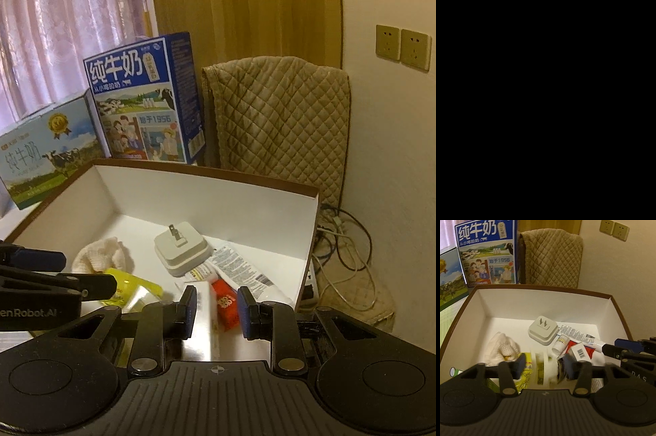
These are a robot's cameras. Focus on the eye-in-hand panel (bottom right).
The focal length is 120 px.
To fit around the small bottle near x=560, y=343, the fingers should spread 2.9 cm.
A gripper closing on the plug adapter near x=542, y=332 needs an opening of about 6.7 cm.
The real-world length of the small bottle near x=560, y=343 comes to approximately 5.3 cm.
